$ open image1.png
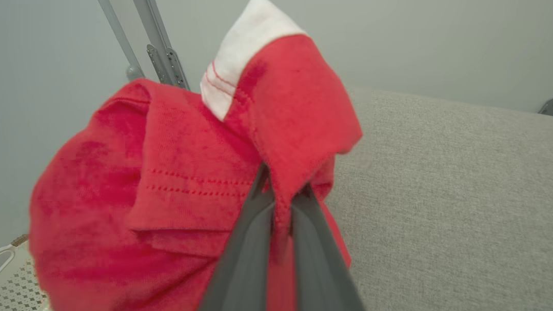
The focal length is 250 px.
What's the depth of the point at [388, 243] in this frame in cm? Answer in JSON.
{"estimate_cm": 18.5}
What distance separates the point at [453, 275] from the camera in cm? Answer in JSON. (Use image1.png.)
{"estimate_cm": 16.5}
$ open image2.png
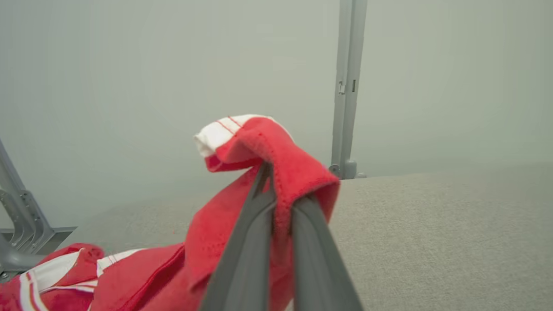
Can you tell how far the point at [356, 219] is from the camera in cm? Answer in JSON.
{"estimate_cm": 38.9}
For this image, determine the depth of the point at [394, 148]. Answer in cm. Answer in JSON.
{"estimate_cm": 80.6}
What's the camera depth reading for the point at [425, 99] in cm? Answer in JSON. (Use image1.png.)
{"estimate_cm": 30.2}
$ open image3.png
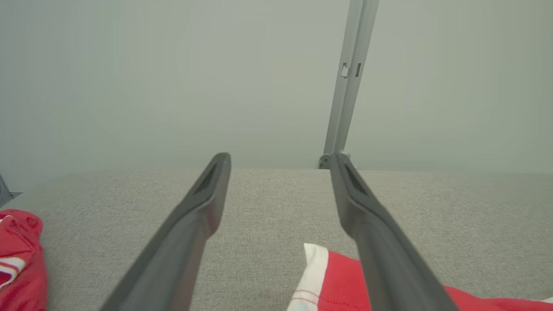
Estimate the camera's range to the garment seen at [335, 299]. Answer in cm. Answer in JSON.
{"estimate_cm": 15.2}
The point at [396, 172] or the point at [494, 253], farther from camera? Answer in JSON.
{"estimate": "point at [396, 172]"}
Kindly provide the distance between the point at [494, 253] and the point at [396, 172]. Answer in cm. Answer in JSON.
{"estimate_cm": 18.5}
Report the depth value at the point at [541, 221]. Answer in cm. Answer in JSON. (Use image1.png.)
{"estimate_cm": 18.3}
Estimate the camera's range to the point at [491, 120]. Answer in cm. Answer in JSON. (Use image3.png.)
{"estimate_cm": 73.6}
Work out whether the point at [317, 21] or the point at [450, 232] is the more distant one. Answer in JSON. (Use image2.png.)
{"estimate": "point at [317, 21]"}
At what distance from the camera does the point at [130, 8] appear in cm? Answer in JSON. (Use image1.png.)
{"estimate_cm": 55.5}
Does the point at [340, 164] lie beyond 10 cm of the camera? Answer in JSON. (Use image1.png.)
{"estimate": true}
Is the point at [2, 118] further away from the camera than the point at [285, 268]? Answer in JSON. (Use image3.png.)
{"estimate": true}
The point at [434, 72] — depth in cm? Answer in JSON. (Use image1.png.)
{"estimate_cm": 53.1}
